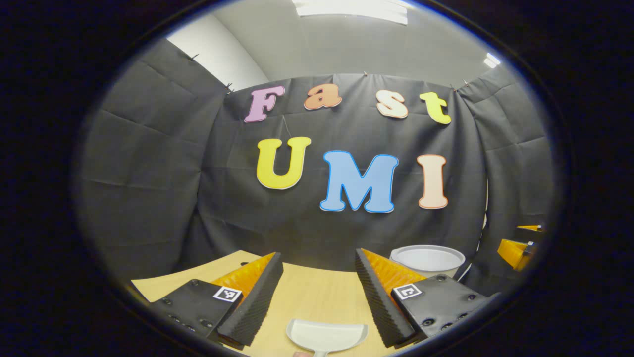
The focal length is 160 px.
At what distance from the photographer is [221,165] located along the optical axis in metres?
1.040

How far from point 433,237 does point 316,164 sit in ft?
2.732

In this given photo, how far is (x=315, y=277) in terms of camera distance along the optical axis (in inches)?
26.64

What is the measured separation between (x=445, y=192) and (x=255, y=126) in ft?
4.414

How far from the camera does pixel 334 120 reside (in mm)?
894

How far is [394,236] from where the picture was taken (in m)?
0.714

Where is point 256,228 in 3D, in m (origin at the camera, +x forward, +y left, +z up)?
(0.887, 0.368, -0.324)

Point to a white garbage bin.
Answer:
(428,260)

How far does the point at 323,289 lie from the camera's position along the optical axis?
0.555 metres

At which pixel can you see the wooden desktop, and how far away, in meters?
(307, 292), 0.525 meters

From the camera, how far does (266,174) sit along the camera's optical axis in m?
0.923

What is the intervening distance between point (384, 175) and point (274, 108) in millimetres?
922

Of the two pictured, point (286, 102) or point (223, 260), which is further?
point (286, 102)

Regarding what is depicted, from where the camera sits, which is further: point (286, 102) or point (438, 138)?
point (286, 102)

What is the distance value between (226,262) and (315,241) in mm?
551

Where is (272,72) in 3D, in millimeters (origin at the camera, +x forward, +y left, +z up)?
(2090, 777, 2187)

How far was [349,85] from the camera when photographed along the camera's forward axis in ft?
3.042

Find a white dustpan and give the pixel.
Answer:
(327,334)

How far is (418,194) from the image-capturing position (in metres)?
0.723

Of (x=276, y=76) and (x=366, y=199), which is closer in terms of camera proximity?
(x=366, y=199)
